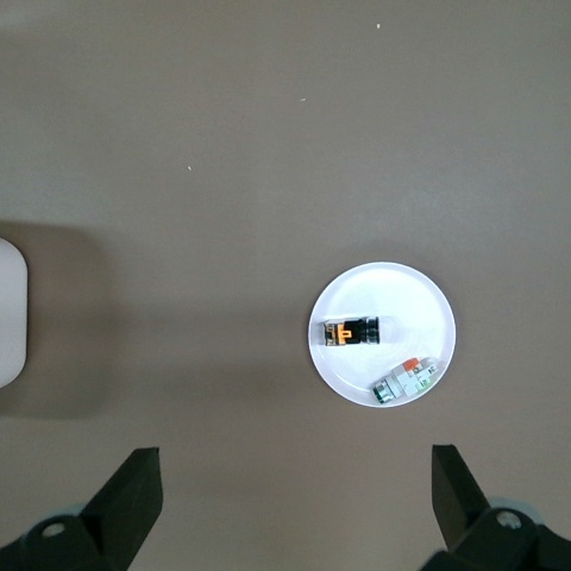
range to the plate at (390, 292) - 59 cm
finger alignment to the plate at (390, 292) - right: 10 cm, up: 0 cm
